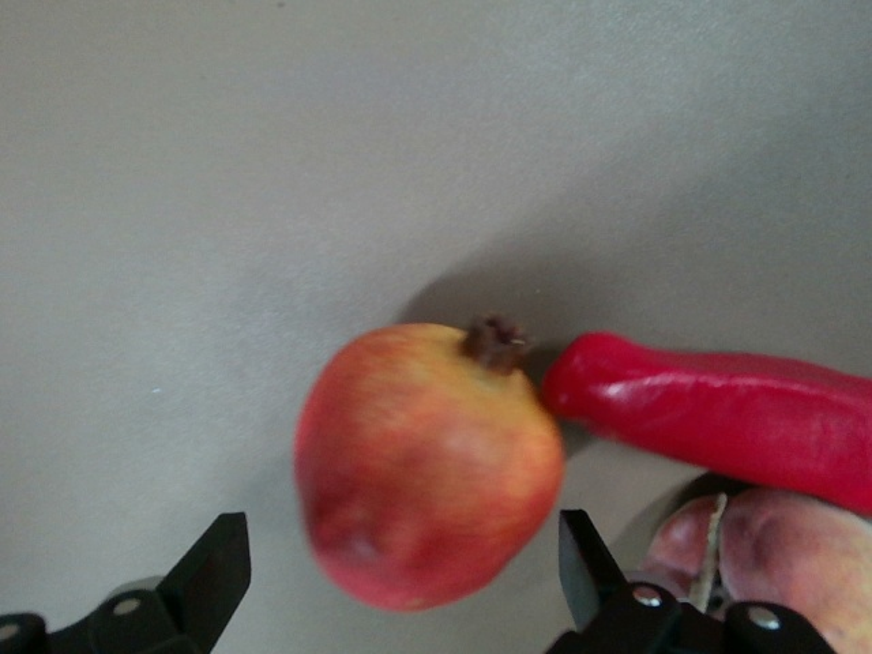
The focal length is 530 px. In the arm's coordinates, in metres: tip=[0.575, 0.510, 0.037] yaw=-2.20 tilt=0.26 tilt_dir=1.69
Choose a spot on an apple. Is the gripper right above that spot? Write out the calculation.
Apple: pixel (429, 463)
Spot straight below the gripper: (404, 521)
Gap right in the picture ~ 0.013 m
Gap up in the picture ~ 0.035 m
Picture right, in the arm's axes = (cos(yaw), sin(yaw)) = (cos(-2.20), sin(-2.20)) = (-0.589, -0.808)
Picture up, in the arm's axes = (-sin(yaw), cos(yaw)) = (0.808, -0.589)
Move = gap right * picture right + gap up * picture up = 0.013 * (-0.589, -0.808) + 0.035 * (0.808, -0.589) = (0.021, -0.031) m
Goal = tip + move = (0.575, 0.510) + (0.021, -0.031) = (0.596, 0.479) m
Distance to move = sqrt(0.021**2 + (-0.031)**2) = 0.037 m
Lined up (within 0.02 m)? 0.037 >= 0.02, so no
